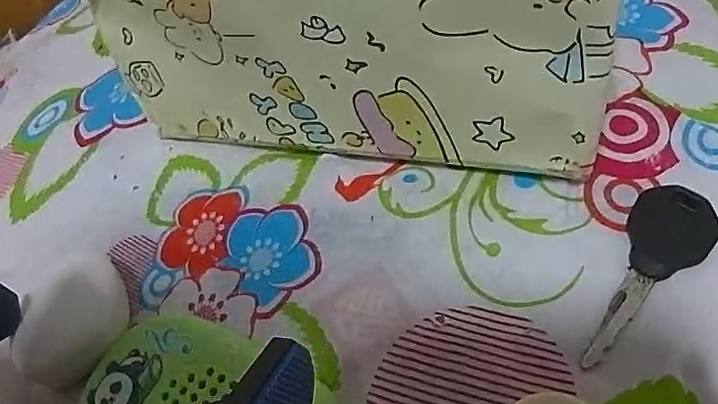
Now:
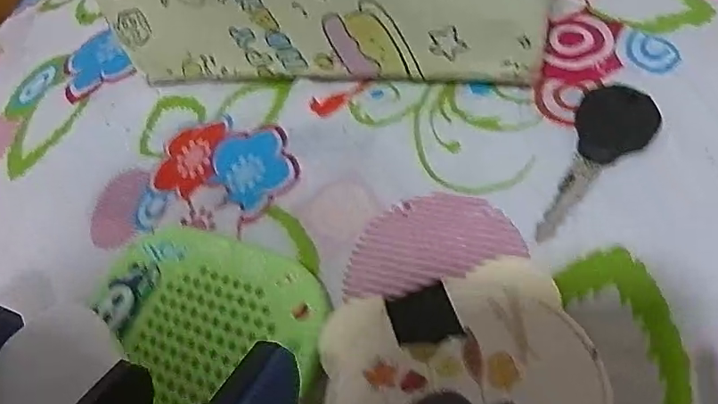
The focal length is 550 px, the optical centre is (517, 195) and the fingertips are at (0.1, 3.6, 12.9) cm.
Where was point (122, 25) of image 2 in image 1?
[133, 74]
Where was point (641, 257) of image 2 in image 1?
[694, 389]
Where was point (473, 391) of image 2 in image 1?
out of view
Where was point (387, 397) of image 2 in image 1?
out of view
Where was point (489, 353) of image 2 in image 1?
out of view
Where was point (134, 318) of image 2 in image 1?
out of view
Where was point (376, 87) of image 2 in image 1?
[409, 171]
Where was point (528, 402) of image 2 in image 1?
out of view
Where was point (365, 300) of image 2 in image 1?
out of view
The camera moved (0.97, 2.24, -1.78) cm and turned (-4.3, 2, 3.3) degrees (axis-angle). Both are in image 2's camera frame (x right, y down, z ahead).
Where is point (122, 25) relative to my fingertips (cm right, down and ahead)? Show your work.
Same point in image 1: (133, 74)
Lens distortion: too large to triangulate
Estimated depth ≈ 18.9 cm
Right of the camera ≈ -17.6 cm
Down from the camera ≈ -7.5 cm
From the fingertips = (right, down, depth) - fingertips = (-17.6, -7.5, 18.9) - (0.1, 3.6, 12.9) = (-17.7, -11.1, 6.0) cm
Between the fingers? no
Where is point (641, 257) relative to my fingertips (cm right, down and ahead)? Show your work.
Same point in image 1: (694, 389)
Lens distortion: too large to triangulate
Estimated depth ≈ 16.7 cm
Right of the camera = (x - centre x) * depth / focal length = (641 - 517) * 16.7 / 550 = 3.8 cm
Down from the camera = (y - centre y) * depth / focal length = (257 - 195) * 16.7 / 550 = 1.9 cm
From the fingertips = (right, down, depth) - fingertips = (3.8, 1.9, 16.7) - (0.1, 3.6, 12.9) = (3.7, -1.7, 3.8) cm
Between the fingers? no
